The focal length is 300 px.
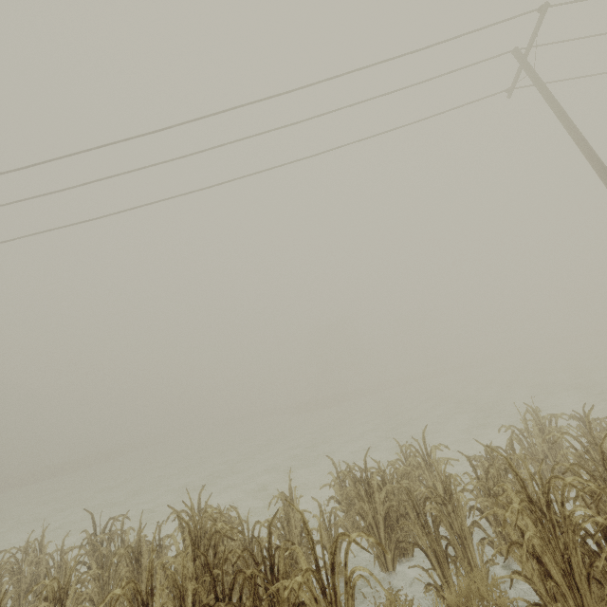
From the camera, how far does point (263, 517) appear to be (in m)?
9.91

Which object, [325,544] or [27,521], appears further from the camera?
[27,521]

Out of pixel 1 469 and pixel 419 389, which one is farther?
pixel 1 469

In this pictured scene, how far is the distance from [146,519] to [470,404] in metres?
21.6

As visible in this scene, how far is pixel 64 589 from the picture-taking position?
3912 mm

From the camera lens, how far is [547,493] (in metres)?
2.88

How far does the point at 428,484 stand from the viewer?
20.5ft

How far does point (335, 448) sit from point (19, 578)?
1505 centimetres

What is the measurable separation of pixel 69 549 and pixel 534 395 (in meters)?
23.7

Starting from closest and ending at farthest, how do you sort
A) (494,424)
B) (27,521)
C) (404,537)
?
(404,537) < (494,424) < (27,521)

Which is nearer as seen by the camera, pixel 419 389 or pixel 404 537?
pixel 404 537

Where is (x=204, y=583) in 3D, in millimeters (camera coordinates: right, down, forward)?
(-1146, 3239, 3508)

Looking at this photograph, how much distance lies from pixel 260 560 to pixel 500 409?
18.2 meters

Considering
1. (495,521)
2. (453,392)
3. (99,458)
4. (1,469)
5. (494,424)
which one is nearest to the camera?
(495,521)

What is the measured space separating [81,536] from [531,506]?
57.9 feet

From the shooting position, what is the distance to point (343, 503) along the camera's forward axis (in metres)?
6.63

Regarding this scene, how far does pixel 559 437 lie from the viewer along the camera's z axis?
199 inches

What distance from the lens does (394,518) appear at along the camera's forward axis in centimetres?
555
